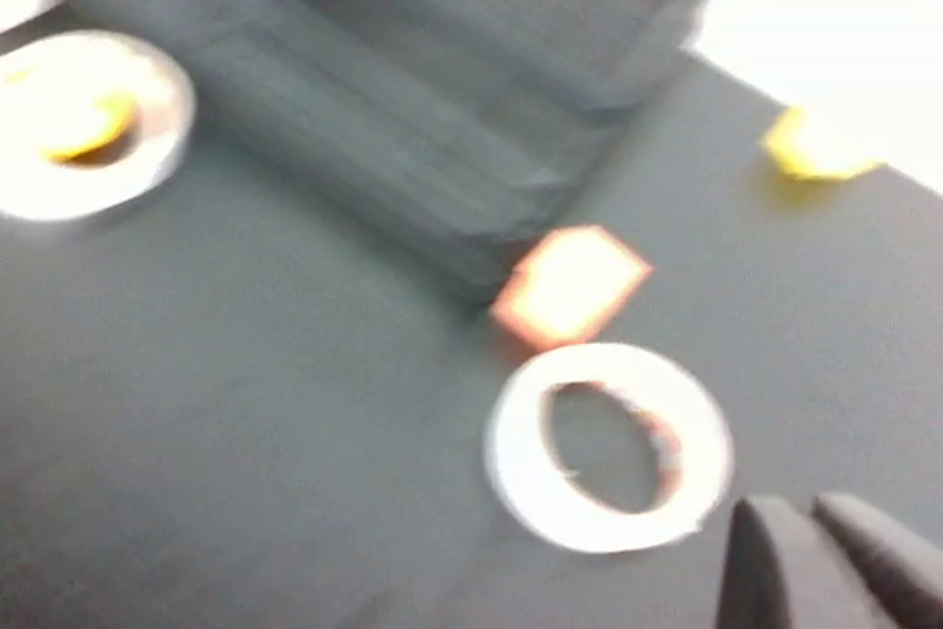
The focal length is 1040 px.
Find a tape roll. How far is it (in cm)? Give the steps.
Location: (655, 390)
Edge pixels: (609, 344), (609, 552)
Size in the image = 552 − 344 = 208 px
Real size ≈ 9.7 cm
Depth = focal length × real size / size in the image = 1040 × 9.7 / 208 = 48.5 cm
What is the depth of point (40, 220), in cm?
47.3
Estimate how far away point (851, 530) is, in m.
0.10
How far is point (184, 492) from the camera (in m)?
0.42
